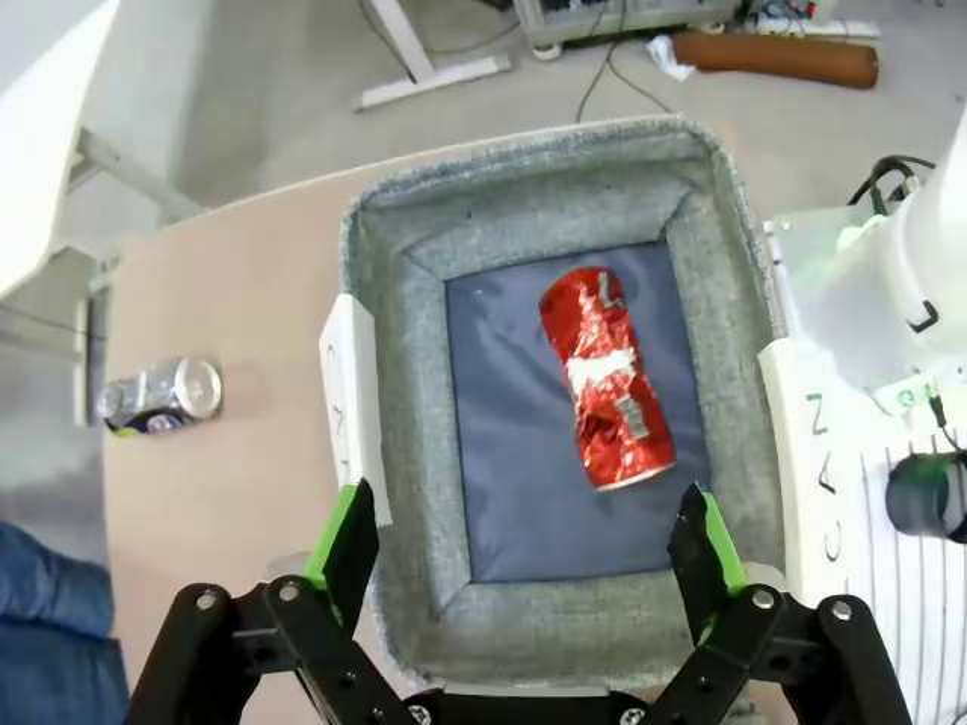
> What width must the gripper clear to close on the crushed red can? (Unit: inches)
1.7 inches
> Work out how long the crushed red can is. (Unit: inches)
5.0 inches
